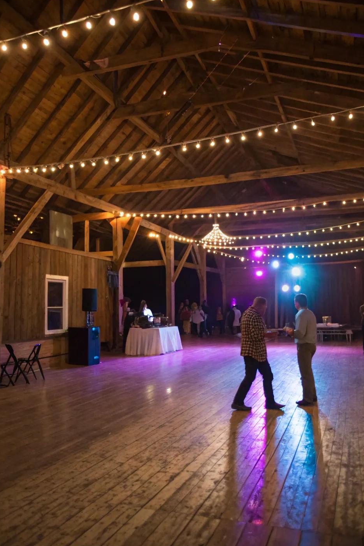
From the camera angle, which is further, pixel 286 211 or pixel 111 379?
pixel 286 211

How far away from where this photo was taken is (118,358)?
33.7ft

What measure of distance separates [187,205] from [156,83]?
18.3 ft

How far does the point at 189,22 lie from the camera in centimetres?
673

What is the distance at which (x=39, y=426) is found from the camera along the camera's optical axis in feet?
15.1

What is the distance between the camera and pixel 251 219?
49.6 feet

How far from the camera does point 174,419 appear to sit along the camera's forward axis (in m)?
4.76

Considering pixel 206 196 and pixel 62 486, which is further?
pixel 206 196

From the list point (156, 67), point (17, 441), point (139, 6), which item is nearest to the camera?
point (17, 441)

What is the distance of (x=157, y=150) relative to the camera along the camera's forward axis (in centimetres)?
906

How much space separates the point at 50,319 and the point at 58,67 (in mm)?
5209

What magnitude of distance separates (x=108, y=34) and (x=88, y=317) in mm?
5899

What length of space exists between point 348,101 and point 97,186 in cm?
606

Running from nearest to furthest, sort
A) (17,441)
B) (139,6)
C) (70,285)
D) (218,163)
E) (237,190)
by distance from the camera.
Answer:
1. (17,441)
2. (139,6)
3. (70,285)
4. (218,163)
5. (237,190)

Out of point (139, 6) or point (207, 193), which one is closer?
point (139, 6)

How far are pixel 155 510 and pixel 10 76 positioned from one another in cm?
682

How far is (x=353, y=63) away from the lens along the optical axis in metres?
5.78

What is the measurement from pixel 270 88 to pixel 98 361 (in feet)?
21.5

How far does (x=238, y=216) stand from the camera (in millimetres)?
15041

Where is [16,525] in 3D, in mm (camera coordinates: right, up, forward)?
(-952, -1455, 2461)

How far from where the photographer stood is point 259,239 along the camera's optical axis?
17.7 metres

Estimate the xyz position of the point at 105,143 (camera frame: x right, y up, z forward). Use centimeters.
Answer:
(-170, 288, 943)

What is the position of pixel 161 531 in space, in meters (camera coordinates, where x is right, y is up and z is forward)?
(-0.11, -1.42, 2.36)
